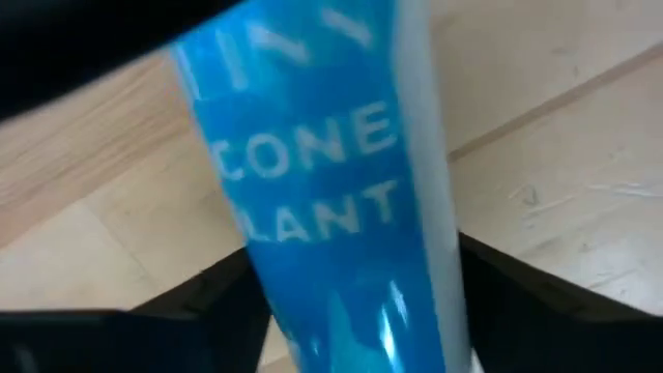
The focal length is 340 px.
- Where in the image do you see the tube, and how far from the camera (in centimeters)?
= (342, 207), 5.8cm
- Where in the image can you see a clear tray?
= No clear tray visible.
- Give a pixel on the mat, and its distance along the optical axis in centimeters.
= Not in frame.
